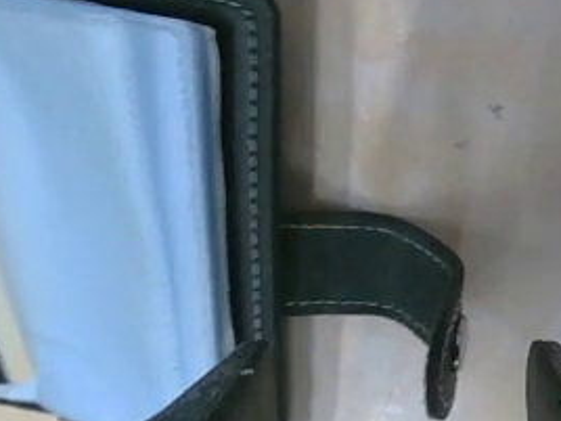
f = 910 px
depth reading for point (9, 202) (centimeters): 18
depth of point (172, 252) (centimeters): 17
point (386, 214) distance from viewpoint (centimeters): 17
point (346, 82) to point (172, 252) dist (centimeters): 4
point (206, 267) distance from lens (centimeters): 17
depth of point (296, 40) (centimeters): 16
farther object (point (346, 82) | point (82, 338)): point (82, 338)
